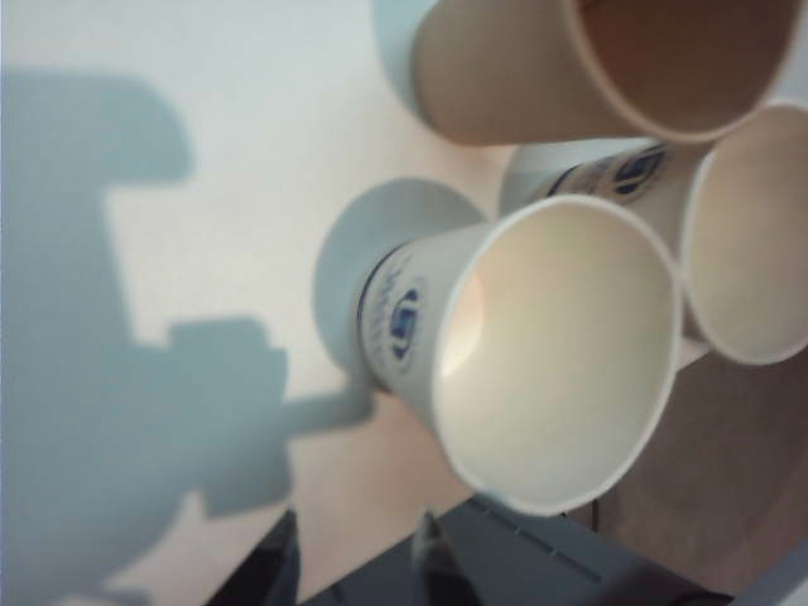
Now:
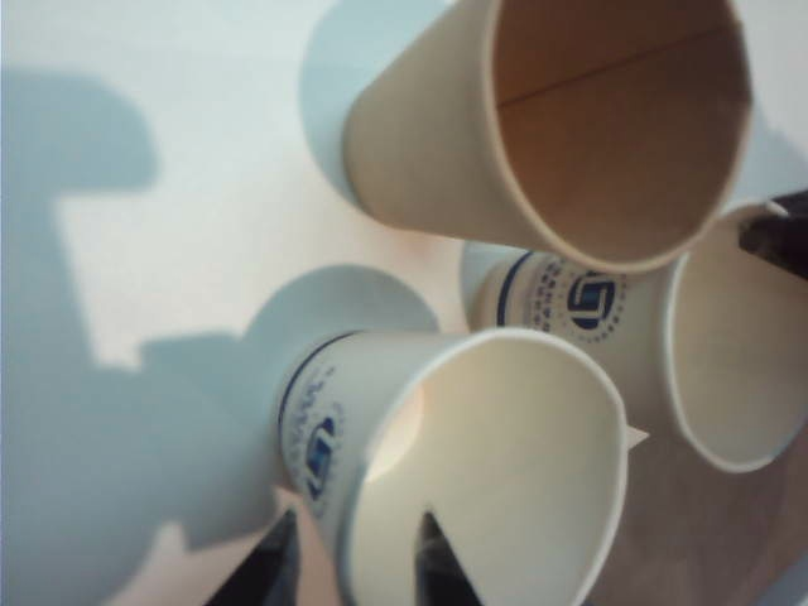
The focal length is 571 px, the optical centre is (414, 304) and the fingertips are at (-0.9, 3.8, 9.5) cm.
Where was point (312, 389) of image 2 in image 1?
[391, 276]
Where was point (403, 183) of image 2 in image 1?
[473, 85]
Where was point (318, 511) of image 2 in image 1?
[404, 367]
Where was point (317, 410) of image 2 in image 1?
[398, 290]
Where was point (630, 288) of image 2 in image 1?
[672, 161]
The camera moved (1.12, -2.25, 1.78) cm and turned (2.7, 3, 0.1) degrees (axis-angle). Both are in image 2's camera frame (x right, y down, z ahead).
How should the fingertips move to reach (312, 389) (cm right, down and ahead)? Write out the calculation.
In image 1: (391, 276)
Lens distortion: small
With the camera's turn undone = (391, 276) rotated by (-2.7, -3, -0.1) degrees = (361, 303)
Shift in y = 303 − 389 = -86 px
Pixels from centre = 303 − 304 = -1 px
Depth = (focal length × move down − pixels from centre × move ahead) ÷ shift = (571 × (-2.25) − (-1) × 1.78) ÷ (-86) = (-1284.75 − (-1.78)) ÷ (-86) = -1282.97 ÷ (-86) = 14.9 cm
Right of the camera = (x − centre x) × depth ÷ focal length = (312 − 414) × 14.9 ÷ 571 = -2.7 cm
Down from the camera = (y − centre y) × depth ÷ focal length = (389 − 304) × 14.9 ÷ 571 = 2.2 cm
Offset = (right, down, depth) − fingertips = (-2.7, 2.2, 14.9) − (-0.9, 3.8, 9.5) = (-1.8, -1.6, 5.4) cm
Would closing now pinch that exact spot? no
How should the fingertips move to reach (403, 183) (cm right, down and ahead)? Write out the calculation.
In image 1: (473, 85)
Lens distortion: small
With the camera's turn undone = (473, 85) rotated by (-2.7, -3, -0.1) degrees = (442, 116)
Shift in y = 116 − 183 = -67 px
Pixels from centre = 116 − 304 = -188 px
Depth = (focal length × move down − pixels from centre × move ahead) ÷ shift = (571 × (-2.25) − (-188) × 1.78) ÷ (-67) = (-1284.75 − (-334.64)) ÷ (-67) = -950.11 ÷ (-67) = 14.2 cm
Right of the camera = (x − centre x) × depth ÷ focal length = (403 − 414) × 14.2 ÷ 571 = -0.3 cm
Down from the camera = (y − centre y) × depth ÷ focal length = (183 − 304) × 14.2 ÷ 571 = -3.0 cm
Offset = (right, down, depth) − fingertips = (-0.3, -3.0, 14.2) − (-0.9, 3.8, 9.5) = (0.6, -6.8, 4.7) cm
Would closing now pinch that exact spot? no
